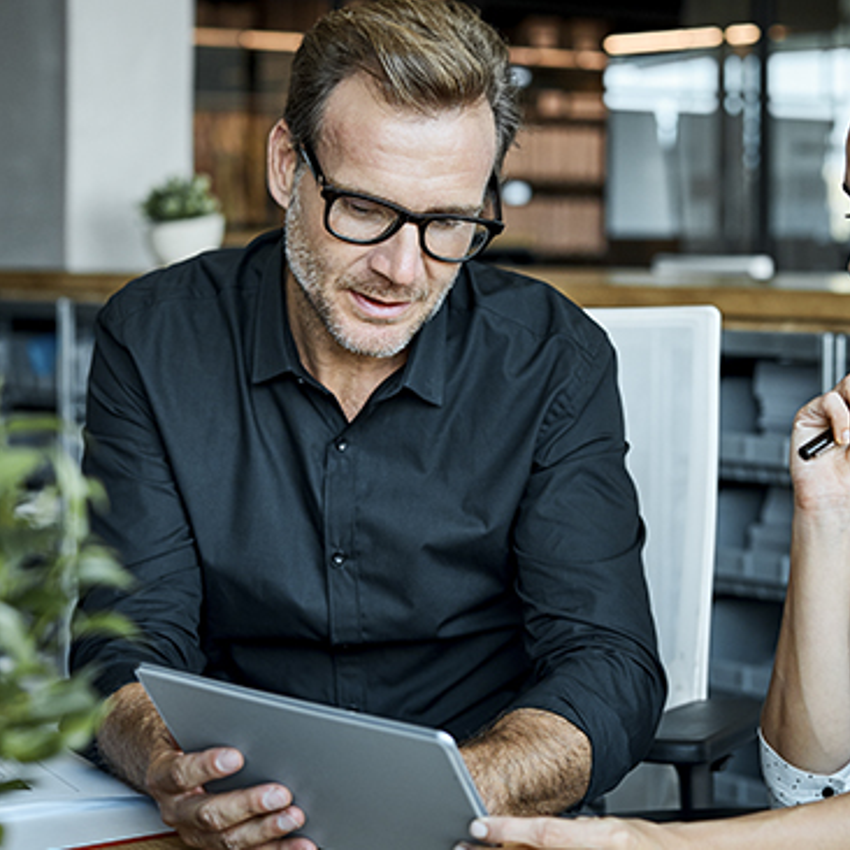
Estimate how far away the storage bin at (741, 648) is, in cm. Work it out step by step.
Endpoints: (745, 599), (745, 695)
True size ≈ 16.7 cm
Size in pixels = 695 - 599 = 96 px
Focal length ≈ 1650 px
Distance from the camera = focal length · true size / size in pixels = 1650 · 16.7 / 96 = 287.0 cm
